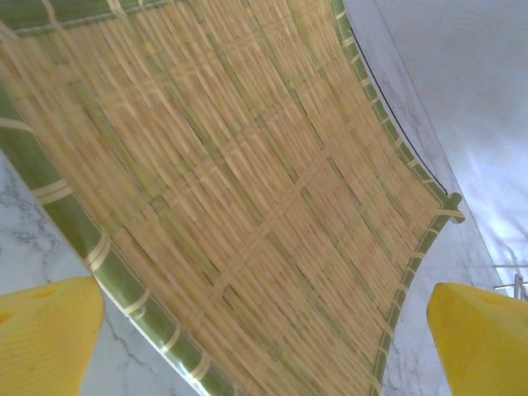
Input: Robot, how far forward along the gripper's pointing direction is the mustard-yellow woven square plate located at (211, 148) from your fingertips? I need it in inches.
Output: 2.2
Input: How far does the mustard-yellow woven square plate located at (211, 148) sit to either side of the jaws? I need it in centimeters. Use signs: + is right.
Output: -2.3
